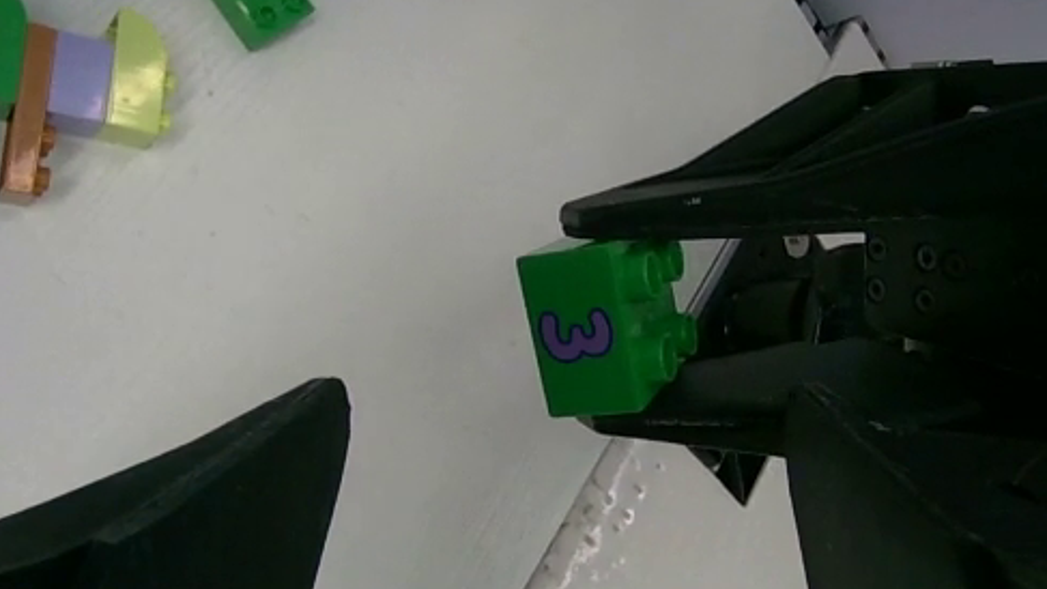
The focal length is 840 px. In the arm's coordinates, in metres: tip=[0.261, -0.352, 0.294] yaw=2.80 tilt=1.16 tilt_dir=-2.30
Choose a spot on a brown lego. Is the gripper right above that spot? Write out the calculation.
Brown lego: pixel (29, 140)
Where the gripper would land: (160, 406)
Gap right in the image: about -0.059 m
Gap up in the image: about 0.094 m
Image right, in the arm's axes = (cos(yaw), sin(yaw)) = (cos(2.80), sin(2.80)) = (-0.942, 0.335)
Image up, in the arm's axes = (-sin(yaw), cos(yaw)) = (-0.335, -0.942)
Move = gap right * image right + gap up * image up = -0.059 * (-0.942, 0.335) + 0.094 * (-0.335, -0.942) = (0.024, -0.108) m
Target = tip + move = (0.261, -0.352) + (0.024, -0.108) = (0.285, -0.460) m
Distance to move = sqrt(0.024^2 + (-0.108)^2) = 0.111 m
Lined up (within 0.02 m)? 0.111 >= 0.02, so no
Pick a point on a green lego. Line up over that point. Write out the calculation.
Green lego: pixel (611, 334)
Where the gripper would land: (160, 406)
Gap right in the image: about 0.007 m
Gap up in the image: about 0.011 m
Image right, in the arm's axes = (cos(yaw), sin(yaw)) = (cos(2.80), sin(2.80)) = (-0.942, 0.335)
Image up, in the arm's axes = (-sin(yaw), cos(yaw)) = (-0.335, -0.942)
Move = gap right * image right + gap up * image up = 0.007 * (-0.942, 0.335) + 0.011 * (-0.335, -0.942) = (-0.010, -0.008) m
Target = tip + move = (0.261, -0.352) + (-0.010, -0.008) = (0.251, -0.360) m
Distance to move = sqrt((-0.010)^2 + (-0.008)^2) = 0.013 m
Lined up before the move (within 0.02 m)? 0.013 < 0.02, so yes
